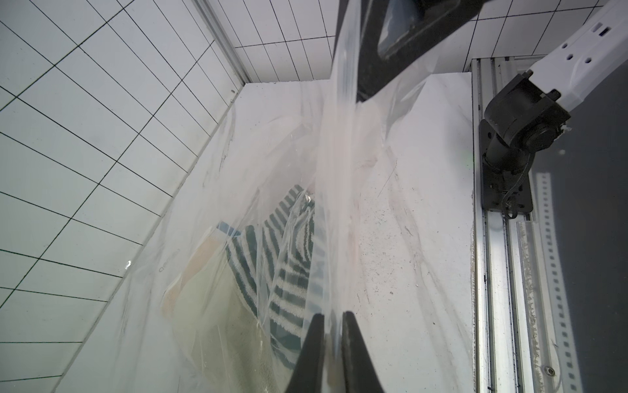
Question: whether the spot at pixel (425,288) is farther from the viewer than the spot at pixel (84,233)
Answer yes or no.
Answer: no

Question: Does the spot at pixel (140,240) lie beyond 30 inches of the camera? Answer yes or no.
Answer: no

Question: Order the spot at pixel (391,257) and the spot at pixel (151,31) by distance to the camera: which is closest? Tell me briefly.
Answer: the spot at pixel (391,257)

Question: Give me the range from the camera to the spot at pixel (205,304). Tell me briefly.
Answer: About 15.3 inches.

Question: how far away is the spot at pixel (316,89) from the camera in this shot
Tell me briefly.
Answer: 25.0 inches, roughly.

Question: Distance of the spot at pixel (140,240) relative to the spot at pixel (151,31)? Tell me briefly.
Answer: 18.9 inches

